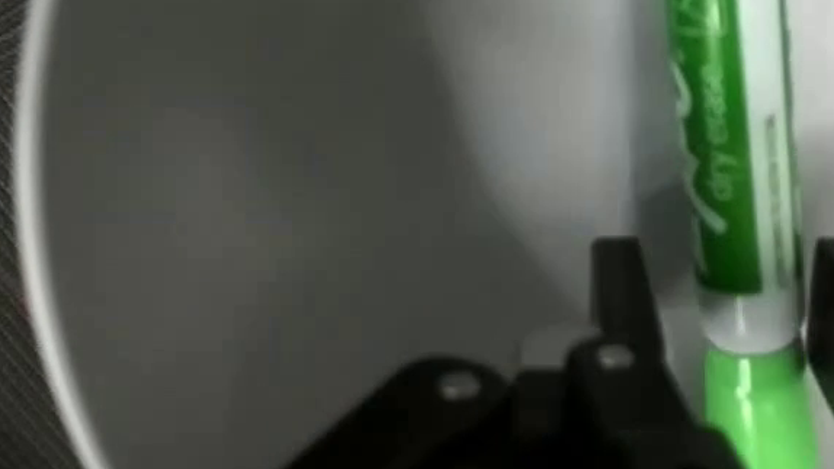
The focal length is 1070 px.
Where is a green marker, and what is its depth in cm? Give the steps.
Position in the image: (731, 102)
Opposite edges: (676, 106), (794, 100)
Apparent span = √((794 − 676)² + (106 − 100)²) = 118 px
True span ≈ 1.7 cm
Depth = focal length × true span / apparent span = 1070 × 1.7 / 118 = 15.4 cm
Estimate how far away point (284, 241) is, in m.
0.142
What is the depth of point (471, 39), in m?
0.166
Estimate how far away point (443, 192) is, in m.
0.168
